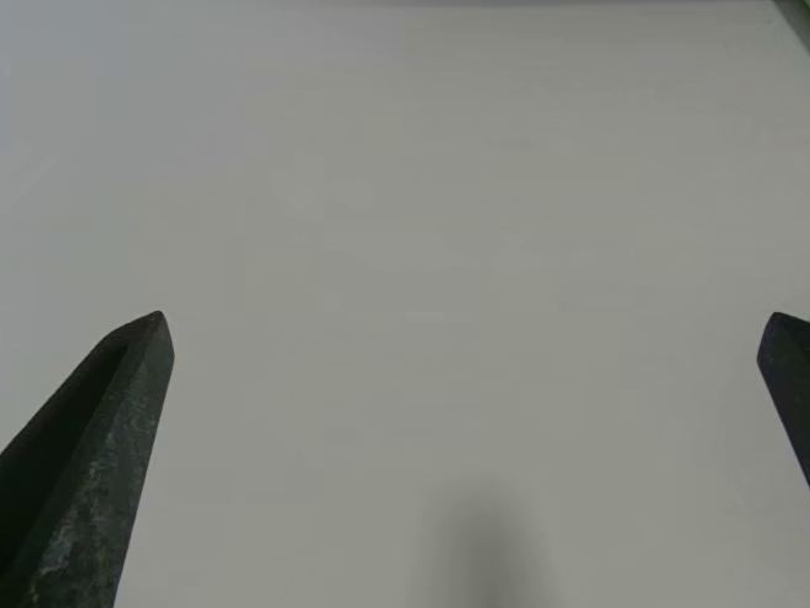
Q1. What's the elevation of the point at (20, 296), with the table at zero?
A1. 0.0 inches

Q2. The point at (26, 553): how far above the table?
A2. 4.4 inches

